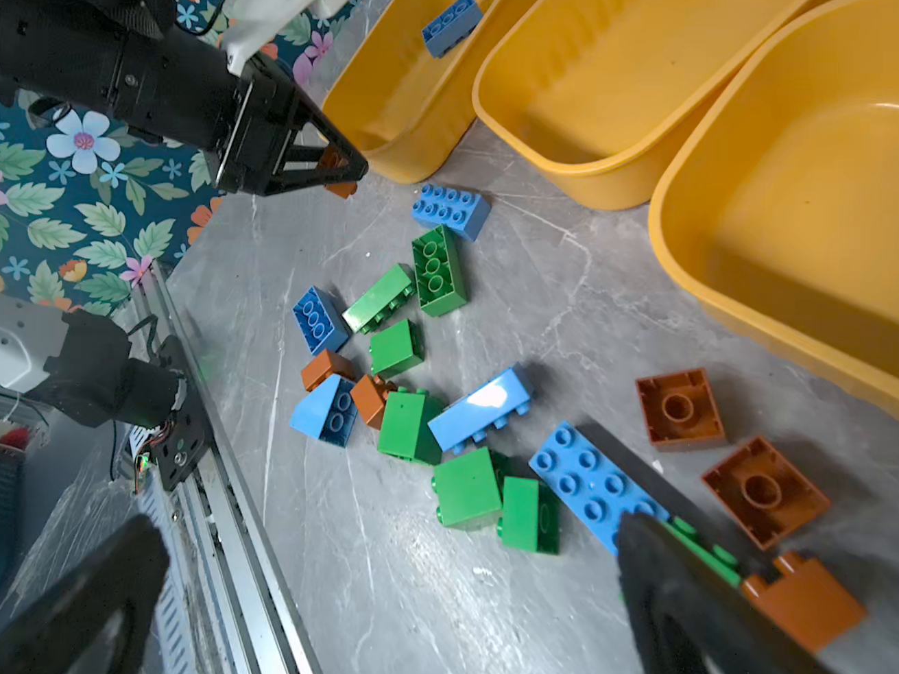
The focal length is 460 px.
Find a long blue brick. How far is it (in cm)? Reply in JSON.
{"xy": [568, 463], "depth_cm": 24.8}
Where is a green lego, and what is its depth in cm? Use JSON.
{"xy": [439, 282], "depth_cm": 35.4}
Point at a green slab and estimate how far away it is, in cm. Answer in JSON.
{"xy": [407, 439], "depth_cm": 30.0}
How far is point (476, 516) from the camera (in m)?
0.253
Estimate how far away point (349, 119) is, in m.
0.520
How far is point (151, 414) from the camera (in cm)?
49.9
